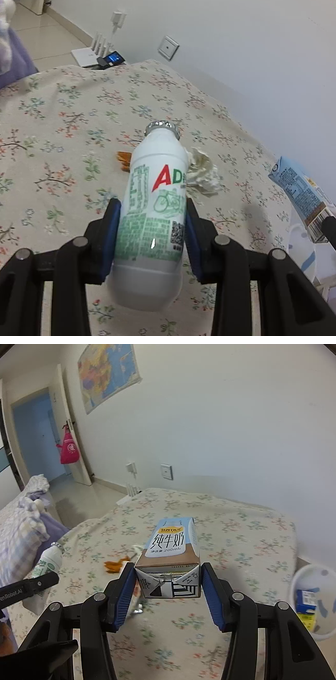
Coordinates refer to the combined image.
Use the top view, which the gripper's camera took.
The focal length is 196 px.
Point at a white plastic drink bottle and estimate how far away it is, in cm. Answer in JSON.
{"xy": [155, 210], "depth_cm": 9.5}
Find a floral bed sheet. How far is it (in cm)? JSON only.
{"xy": [30, 152], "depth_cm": 24.0}
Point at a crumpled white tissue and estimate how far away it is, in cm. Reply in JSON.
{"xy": [202, 173], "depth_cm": 29.1}
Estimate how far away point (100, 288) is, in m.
0.180
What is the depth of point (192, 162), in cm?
29.0
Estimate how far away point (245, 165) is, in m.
0.416
